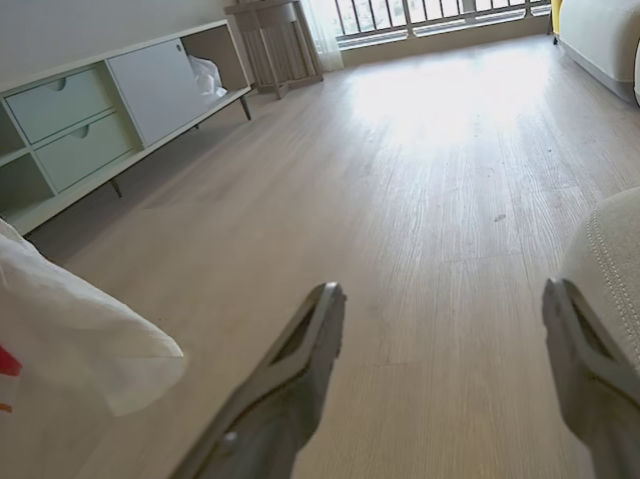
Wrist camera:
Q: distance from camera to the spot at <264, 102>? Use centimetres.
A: 300.9 centimetres
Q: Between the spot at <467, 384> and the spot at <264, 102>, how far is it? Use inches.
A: 100.4 inches
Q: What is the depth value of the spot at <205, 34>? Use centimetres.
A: 248.6 centimetres
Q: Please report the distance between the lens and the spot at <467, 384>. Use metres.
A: 0.736 metres
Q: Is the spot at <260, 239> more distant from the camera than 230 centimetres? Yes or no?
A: no
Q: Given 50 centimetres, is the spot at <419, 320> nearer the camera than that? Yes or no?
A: no
